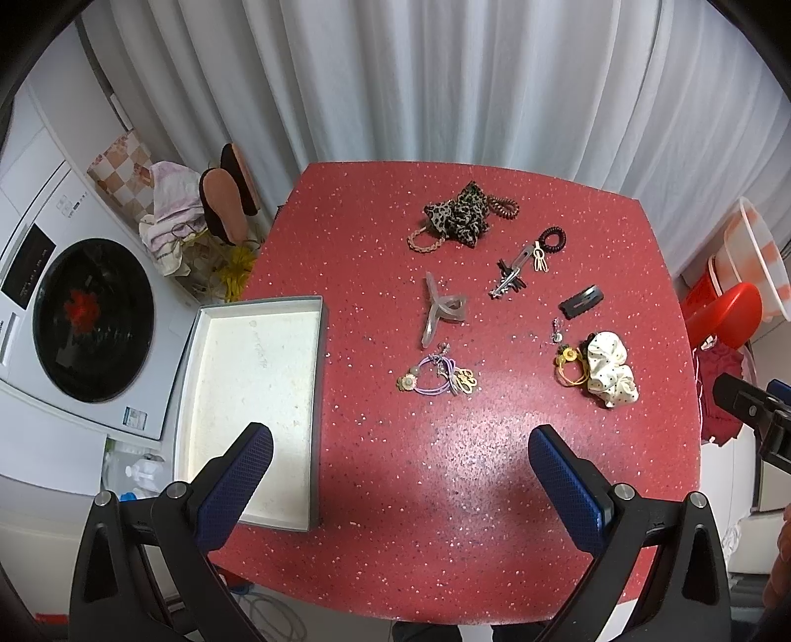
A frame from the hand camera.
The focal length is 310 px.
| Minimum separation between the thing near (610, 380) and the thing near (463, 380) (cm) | 14 |
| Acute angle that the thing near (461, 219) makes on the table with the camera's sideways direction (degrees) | 39 |
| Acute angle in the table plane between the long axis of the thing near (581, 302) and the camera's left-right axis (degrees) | 23 |
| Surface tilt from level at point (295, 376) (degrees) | 2 |
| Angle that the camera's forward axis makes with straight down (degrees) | 28 |
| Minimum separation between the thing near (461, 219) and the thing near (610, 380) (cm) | 22 |
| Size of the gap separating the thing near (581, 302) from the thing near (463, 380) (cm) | 16 |
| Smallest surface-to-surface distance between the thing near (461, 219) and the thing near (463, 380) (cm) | 15 |
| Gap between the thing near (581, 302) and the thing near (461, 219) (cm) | 15 |
